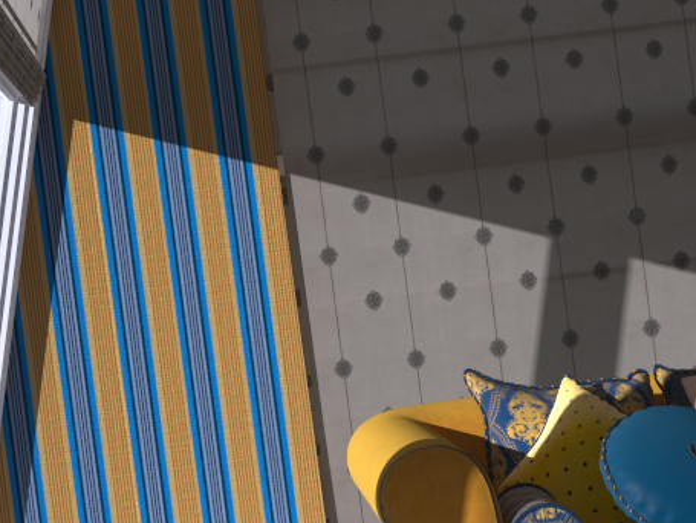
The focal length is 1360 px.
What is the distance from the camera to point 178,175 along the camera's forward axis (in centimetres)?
560

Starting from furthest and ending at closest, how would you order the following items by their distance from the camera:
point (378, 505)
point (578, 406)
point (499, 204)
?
point (499, 204)
point (578, 406)
point (378, 505)

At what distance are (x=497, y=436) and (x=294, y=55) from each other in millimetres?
2184

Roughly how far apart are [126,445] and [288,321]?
84 cm

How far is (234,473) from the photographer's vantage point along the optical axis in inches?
220

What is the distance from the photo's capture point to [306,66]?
570cm

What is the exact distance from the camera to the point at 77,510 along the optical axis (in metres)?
5.51

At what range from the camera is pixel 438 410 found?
4417mm

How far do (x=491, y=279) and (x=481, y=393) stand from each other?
160cm

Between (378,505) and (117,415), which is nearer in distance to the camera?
(378,505)

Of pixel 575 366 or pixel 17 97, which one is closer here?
pixel 17 97

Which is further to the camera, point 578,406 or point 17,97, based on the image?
point 17,97

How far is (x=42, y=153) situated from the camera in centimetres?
554

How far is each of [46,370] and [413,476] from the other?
2415mm

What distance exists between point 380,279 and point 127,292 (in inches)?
41.5

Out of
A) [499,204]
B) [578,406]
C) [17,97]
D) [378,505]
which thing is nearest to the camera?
[378,505]

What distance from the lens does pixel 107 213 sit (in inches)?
219

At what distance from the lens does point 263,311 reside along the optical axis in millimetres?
5618

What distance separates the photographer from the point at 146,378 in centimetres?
556

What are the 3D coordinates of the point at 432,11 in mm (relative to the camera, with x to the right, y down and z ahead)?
(349, -1050, 5766)

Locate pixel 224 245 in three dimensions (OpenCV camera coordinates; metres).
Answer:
(-0.52, -0.07, 5.61)

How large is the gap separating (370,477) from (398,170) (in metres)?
2.20

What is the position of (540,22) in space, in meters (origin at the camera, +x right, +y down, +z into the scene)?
(0.81, -1.01, 5.82)
